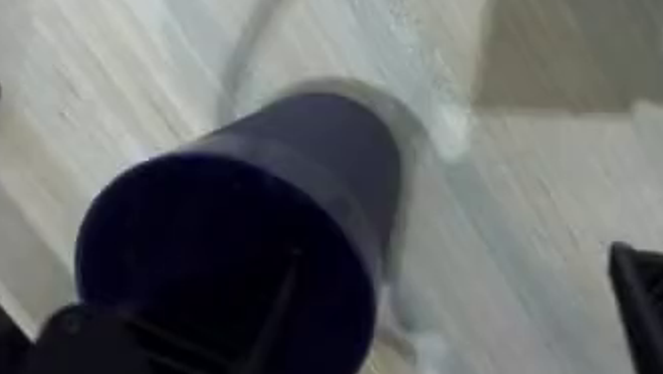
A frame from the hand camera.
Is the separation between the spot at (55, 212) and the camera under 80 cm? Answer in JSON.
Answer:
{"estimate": true}
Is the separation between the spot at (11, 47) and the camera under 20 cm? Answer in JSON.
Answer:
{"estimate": false}
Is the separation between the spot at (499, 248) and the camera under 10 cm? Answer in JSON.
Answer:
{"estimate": false}
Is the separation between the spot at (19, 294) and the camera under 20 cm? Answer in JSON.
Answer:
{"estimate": false}
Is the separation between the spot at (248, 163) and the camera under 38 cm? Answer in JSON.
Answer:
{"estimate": true}
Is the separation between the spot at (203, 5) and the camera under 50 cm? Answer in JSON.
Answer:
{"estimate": true}
